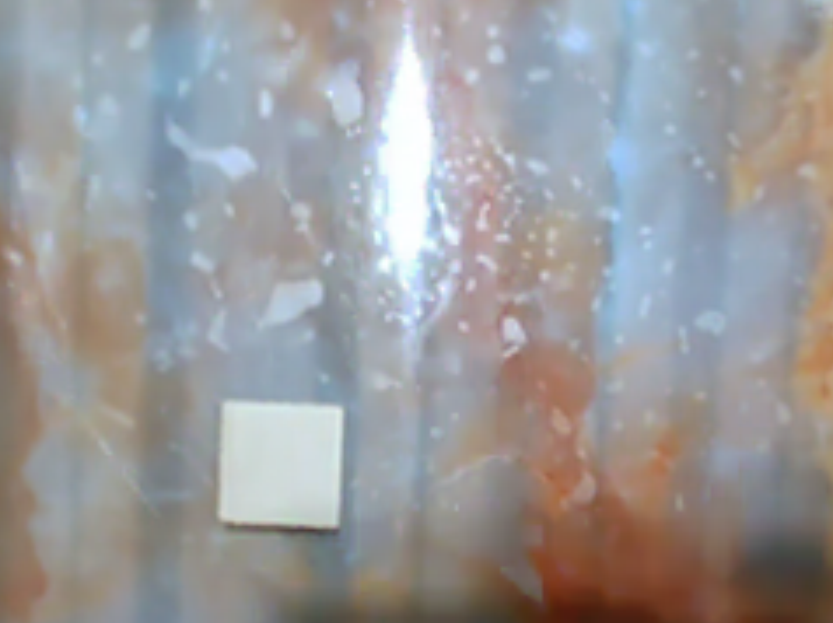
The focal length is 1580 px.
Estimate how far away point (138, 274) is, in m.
0.411
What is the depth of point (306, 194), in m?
0.407
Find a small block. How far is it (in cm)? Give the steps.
Location: (281, 467)
Endpoints: (281, 400), (281, 530)
Size in the image = 530 - 400 = 130 px
Real size ≈ 3.1 cm
Distance = focal length · real size / size in the image = 1580 · 3.1 / 130 = 37.7 cm
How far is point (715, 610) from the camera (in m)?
0.408
